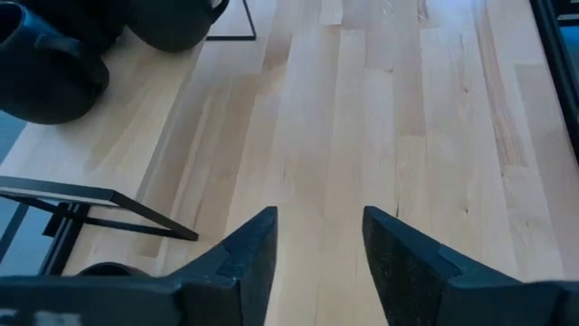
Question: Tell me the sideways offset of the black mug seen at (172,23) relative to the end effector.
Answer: From here, 14.6 centimetres left.

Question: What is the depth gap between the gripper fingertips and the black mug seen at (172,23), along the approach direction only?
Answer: It's 26.6 centimetres.

